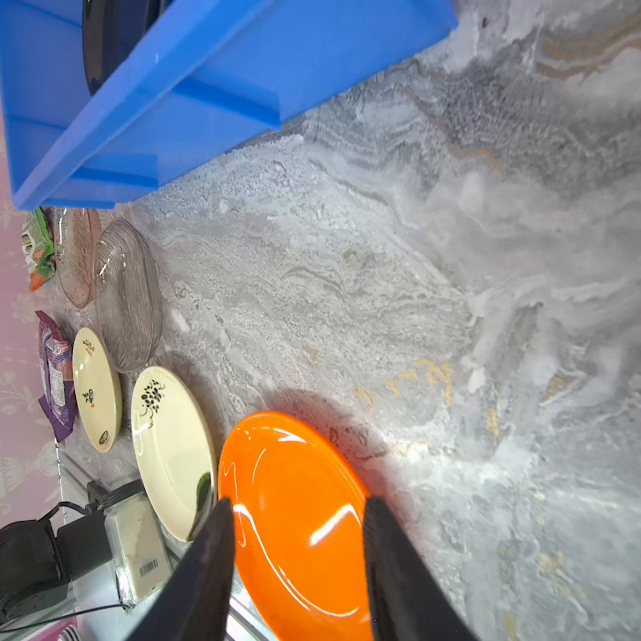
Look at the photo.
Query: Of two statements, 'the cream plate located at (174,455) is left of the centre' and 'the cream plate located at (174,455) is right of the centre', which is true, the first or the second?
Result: The first
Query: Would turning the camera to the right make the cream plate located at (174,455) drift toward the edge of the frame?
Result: Yes
